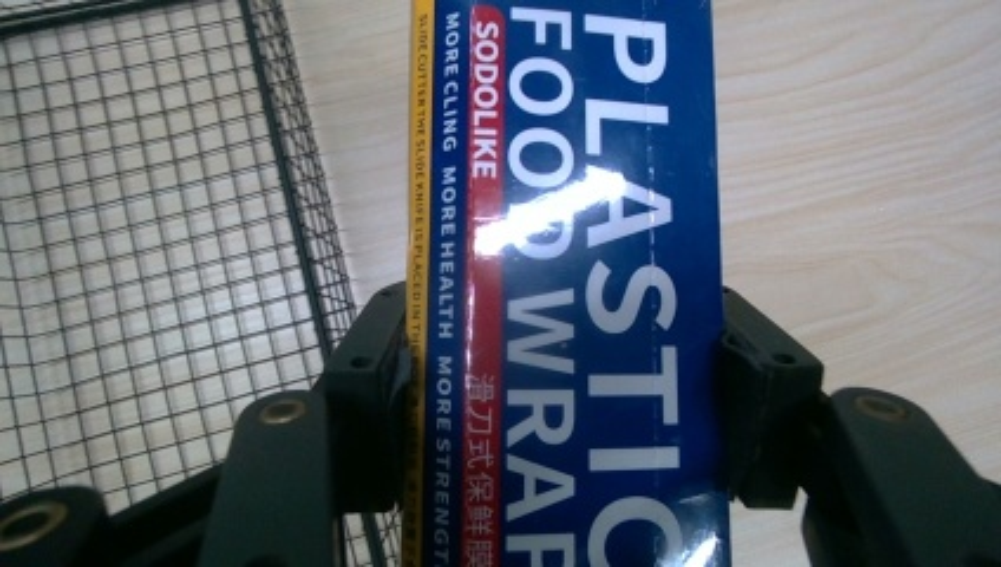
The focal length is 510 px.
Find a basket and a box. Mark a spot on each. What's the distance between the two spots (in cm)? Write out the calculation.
Basket: at (178, 305), depth ≈ 24.0 cm
Box: at (565, 313), depth ≈ 8.0 cm
Difference across the image ≈ 16.2 cm
Depth difference = 24.0 − 8.0 = 16.0 cm
Straight-line distance = √(difference across the image² + depth difference²) = √(16.2² + 16.0²) = 22.8 cm
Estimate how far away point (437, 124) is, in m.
0.083
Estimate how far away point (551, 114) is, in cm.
8.4
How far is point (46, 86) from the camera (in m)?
0.244
